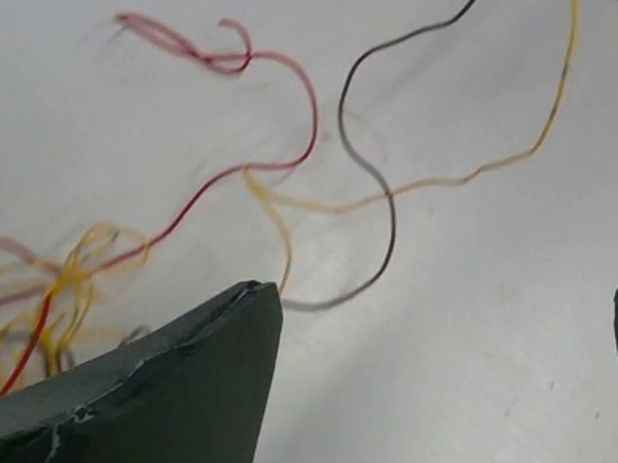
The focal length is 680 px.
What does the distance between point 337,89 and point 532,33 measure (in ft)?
0.38

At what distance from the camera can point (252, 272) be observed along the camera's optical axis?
1.025 feet

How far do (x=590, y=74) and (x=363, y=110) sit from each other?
0.13 metres

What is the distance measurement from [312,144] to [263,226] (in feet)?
0.15

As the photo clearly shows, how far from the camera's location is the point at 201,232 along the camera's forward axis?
12.31 inches

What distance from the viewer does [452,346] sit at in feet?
1.04

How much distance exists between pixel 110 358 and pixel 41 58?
0.804 feet

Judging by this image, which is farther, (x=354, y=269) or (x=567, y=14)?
(x=567, y=14)

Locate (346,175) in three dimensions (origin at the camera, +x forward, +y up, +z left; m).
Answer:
(0.325, 0.026, -0.019)

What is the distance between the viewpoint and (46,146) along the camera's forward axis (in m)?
0.31

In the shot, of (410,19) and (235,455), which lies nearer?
(235,455)

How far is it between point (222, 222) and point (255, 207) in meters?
0.02

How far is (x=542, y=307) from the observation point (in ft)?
1.07

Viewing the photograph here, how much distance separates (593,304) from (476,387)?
77 mm

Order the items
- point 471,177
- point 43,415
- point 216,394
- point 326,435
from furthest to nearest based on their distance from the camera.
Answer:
point 471,177, point 326,435, point 216,394, point 43,415

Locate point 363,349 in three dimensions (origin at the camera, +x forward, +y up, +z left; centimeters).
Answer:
(31.2, -5.4, -2.6)

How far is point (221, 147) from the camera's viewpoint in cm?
32.0

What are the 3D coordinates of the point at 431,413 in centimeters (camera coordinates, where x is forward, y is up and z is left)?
(31.1, -8.4, -5.6)

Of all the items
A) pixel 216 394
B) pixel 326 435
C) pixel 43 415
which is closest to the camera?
pixel 43 415

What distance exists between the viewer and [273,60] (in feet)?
1.08

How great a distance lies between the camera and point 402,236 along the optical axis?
12.73 inches

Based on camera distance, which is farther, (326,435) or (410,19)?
(410,19)

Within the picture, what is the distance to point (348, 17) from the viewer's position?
33.9cm
